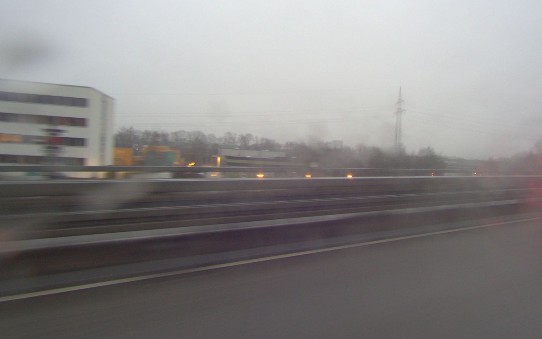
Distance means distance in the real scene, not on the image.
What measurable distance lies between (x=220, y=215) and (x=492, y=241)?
5.19m

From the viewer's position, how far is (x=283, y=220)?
7327 millimetres

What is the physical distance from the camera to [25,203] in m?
5.05

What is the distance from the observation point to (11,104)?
56.4 m

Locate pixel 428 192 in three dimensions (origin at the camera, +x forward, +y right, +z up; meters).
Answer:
(8.31, 4.13, -0.59)

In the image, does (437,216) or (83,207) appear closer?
(83,207)

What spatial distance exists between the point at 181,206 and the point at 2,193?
2318 millimetres

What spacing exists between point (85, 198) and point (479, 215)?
9243 mm

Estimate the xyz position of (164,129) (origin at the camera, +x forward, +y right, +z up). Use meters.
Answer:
(51.34, -16.34, 5.91)

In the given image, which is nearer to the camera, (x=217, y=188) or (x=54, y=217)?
(x=54, y=217)

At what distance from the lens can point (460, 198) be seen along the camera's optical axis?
897 centimetres

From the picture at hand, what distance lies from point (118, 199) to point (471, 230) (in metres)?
6.93

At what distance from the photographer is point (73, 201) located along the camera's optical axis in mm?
5367

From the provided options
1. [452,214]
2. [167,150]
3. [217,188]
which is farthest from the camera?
[167,150]

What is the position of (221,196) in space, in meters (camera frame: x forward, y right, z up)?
(6.54, -0.97, -0.52)

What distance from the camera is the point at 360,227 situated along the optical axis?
6.89 metres

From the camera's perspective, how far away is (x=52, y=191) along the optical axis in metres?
4.82

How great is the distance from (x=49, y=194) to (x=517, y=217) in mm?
8579

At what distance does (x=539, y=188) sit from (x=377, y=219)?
3.28 metres

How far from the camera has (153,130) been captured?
50463mm

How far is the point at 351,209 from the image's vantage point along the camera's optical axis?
7.11 metres

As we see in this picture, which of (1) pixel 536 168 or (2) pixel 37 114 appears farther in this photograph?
(2) pixel 37 114

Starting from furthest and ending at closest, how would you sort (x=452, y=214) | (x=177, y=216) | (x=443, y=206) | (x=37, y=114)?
(x=37, y=114) > (x=443, y=206) > (x=452, y=214) > (x=177, y=216)
